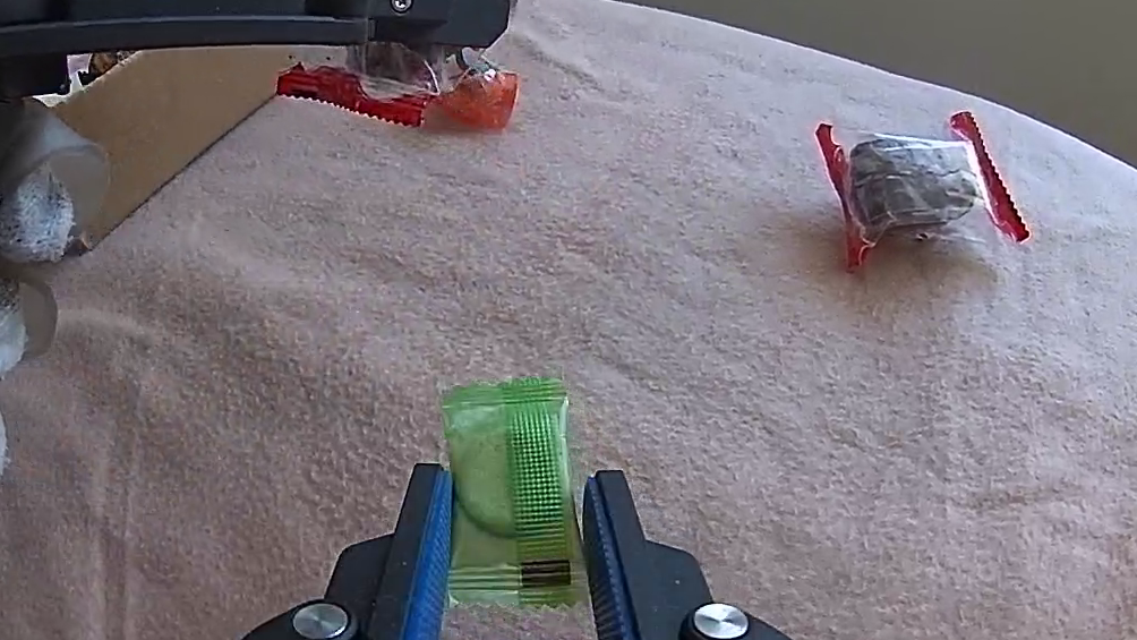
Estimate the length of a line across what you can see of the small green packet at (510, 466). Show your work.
Real size ≈ 4.2 cm
Edge pixels: (507, 380), (517, 605)
Size in pixels = √((517 - 507)² + (605 - 380)²) = 225 px
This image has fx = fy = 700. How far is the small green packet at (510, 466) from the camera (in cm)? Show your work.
Distance from the camera = focal length · real size / size in pixels = 700 · 4.2 / 225 = 13.1 cm
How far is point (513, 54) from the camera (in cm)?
31.2
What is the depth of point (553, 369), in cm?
19.6
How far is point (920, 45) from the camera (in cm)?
60.5
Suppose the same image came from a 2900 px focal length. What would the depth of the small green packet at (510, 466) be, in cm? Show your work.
Distance from the camera = focal length · real size / size in pixels = 2900 · 4.2 / 225 = 54.1 cm
